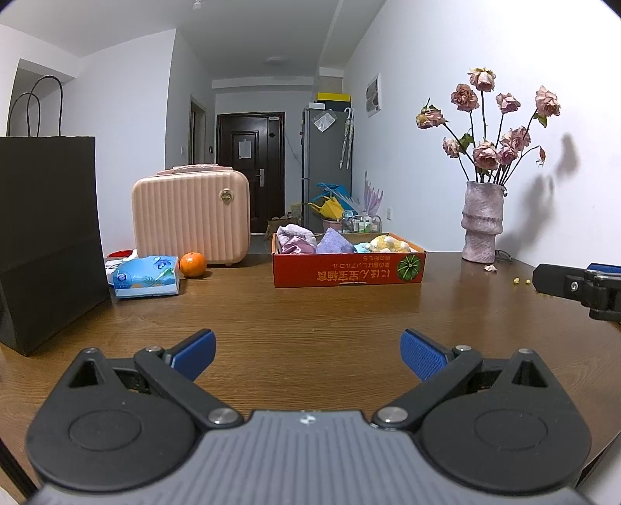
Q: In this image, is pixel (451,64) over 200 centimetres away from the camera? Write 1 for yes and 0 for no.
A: 0
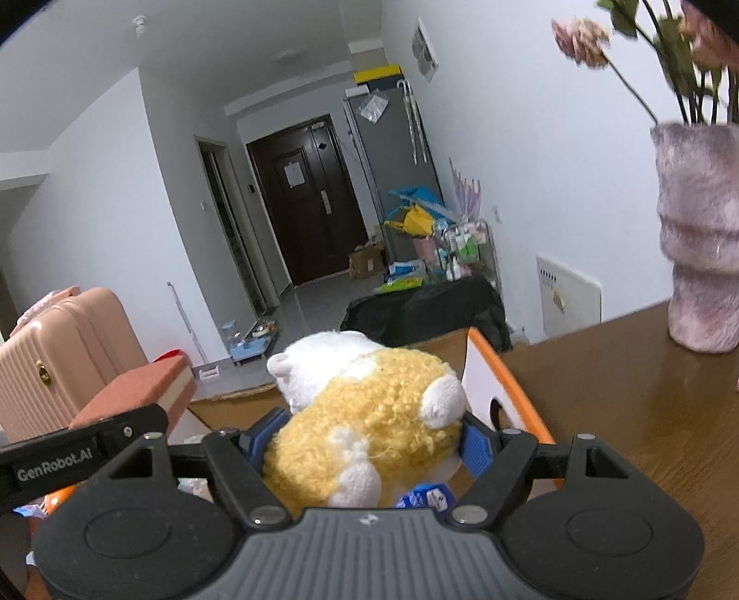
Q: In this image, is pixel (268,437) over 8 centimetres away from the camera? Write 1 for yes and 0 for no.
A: 1
